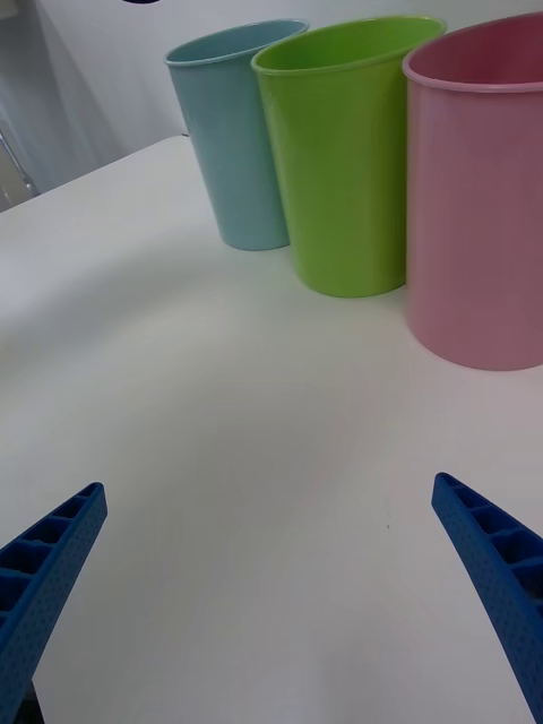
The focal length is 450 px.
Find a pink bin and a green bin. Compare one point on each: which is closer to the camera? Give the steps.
Pink bin: pixel (481, 205), depth ≈ 29.3 cm
Green bin: pixel (346, 158), depth ≈ 38.1 cm
Depths: 29.3 < 38.1
Closer to the camera: pink bin
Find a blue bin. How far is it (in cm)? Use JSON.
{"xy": [243, 136], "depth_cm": 48.4}
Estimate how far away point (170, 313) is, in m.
0.523
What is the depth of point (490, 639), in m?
0.246
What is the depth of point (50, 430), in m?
0.423
